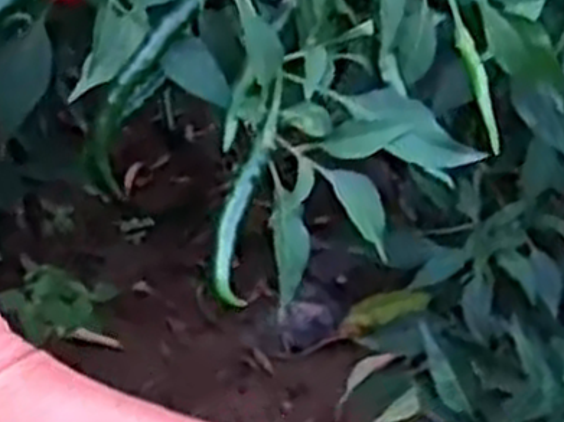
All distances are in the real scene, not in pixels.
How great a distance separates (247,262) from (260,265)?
22 mm

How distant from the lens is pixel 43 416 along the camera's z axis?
0.952ft

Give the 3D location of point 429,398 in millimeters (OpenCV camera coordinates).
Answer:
(69, 89, 534)

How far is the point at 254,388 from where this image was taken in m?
0.948

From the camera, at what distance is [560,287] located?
599 mm

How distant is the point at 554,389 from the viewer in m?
0.523

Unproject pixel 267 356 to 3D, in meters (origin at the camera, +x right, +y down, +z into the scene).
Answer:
(-0.013, 0.126, 0.966)

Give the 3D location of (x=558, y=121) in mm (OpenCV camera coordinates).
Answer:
(110, -36, 453)

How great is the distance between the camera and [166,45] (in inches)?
15.37

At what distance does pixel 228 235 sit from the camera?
1.251 feet

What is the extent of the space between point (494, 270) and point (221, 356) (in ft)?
1.338

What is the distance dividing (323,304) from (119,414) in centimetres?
70.1

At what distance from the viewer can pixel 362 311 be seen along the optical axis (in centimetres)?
66.5

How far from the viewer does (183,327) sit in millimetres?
981

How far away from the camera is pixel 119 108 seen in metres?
0.386
